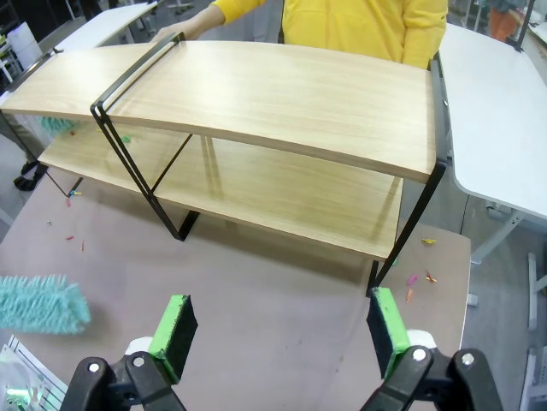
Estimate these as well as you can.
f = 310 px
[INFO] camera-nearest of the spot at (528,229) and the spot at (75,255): The spot at (75,255)
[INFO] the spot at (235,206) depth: 19.0 in
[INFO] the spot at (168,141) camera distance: 23.0 in
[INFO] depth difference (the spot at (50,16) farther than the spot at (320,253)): 96.2 in
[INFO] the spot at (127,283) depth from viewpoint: 23.3 in
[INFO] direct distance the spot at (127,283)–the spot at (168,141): 12.1 in
